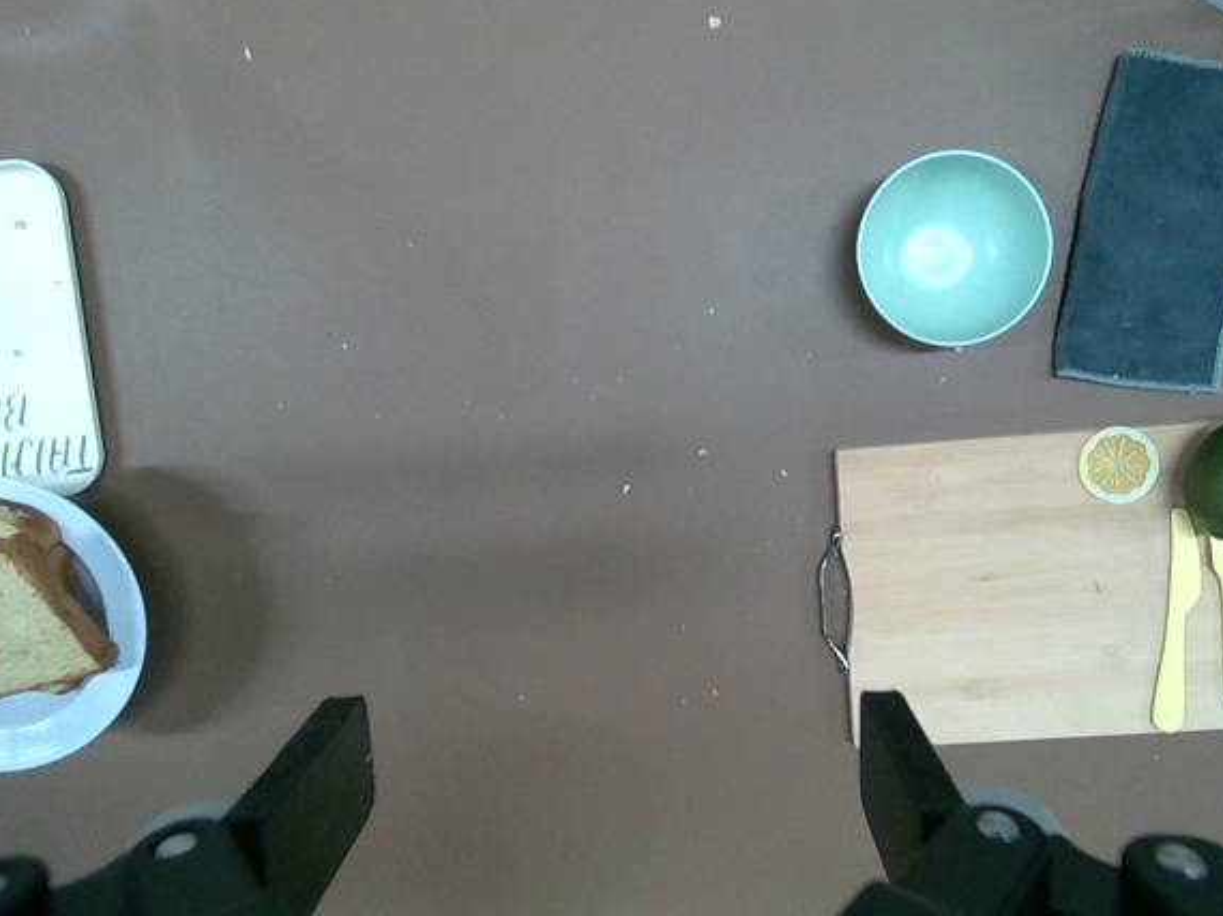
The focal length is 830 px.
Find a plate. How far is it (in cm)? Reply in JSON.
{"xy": [31, 728], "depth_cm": 64.2}
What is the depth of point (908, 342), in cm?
62.7
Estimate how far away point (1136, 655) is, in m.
0.626
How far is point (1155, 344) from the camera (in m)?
0.614
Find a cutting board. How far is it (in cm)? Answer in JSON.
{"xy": [1007, 593], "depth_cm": 62.7}
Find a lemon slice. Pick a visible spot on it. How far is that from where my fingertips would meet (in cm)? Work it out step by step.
Where the fingertips would meet: at (617, 706), depth ≈ 16.4 cm
Lemon slice: at (1118, 464), depth ≈ 61.2 cm
Ahead = object depth − fingertip depth = 61.2 − 16.4 = 44.8 cm
Right of the fingertips ≈ 34.2 cm
Down from the fingertips ≈ -1.5 cm
Distance = √(ahead² + right² + down²) = √(44.8² + 34.2² + (-1.5)²) = 56.4 cm
